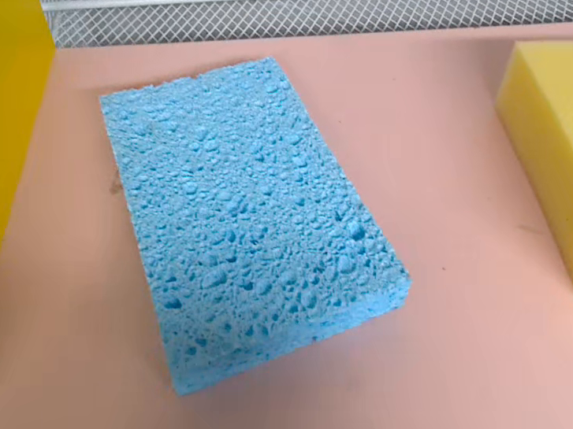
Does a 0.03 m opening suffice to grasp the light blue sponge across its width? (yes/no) no
